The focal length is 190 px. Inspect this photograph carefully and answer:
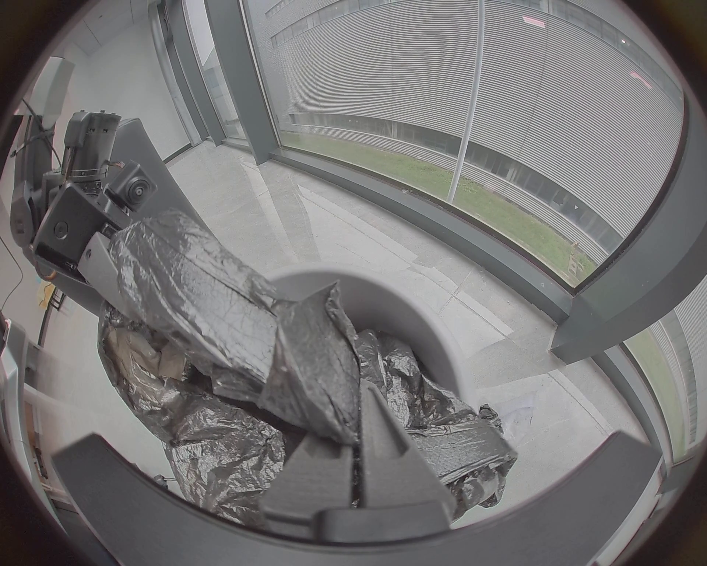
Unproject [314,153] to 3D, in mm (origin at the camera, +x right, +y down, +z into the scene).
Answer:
(-176, -592, 759)

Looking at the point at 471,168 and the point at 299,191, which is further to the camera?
the point at 299,191

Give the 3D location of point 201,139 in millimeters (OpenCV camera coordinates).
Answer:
(-2469, -2335, 2106)

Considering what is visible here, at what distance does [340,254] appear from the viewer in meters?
0.489

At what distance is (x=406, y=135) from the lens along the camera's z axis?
43.1 cm

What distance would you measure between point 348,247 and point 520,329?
46.2 centimetres

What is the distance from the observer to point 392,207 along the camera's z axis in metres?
0.543

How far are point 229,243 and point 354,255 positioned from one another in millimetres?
430

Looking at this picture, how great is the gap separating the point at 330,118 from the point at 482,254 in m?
0.678

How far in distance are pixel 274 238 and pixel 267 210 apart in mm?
177

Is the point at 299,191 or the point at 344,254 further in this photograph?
the point at 299,191

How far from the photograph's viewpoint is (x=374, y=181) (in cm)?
58.5

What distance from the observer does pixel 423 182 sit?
496 mm

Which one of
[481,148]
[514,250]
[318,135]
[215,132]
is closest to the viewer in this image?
[481,148]

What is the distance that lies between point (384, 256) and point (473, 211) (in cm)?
27.2

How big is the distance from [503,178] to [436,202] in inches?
7.86

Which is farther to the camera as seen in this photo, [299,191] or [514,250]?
[299,191]

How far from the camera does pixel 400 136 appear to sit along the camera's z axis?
44.6 centimetres

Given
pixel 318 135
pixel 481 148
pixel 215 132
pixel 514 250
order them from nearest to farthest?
1. pixel 481 148
2. pixel 514 250
3. pixel 318 135
4. pixel 215 132

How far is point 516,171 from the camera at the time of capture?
0.954 ft

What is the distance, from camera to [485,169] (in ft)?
1.126

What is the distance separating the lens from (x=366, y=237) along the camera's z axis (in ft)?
1.681

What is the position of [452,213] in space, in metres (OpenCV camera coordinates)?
(0.272, -0.193, 0.472)
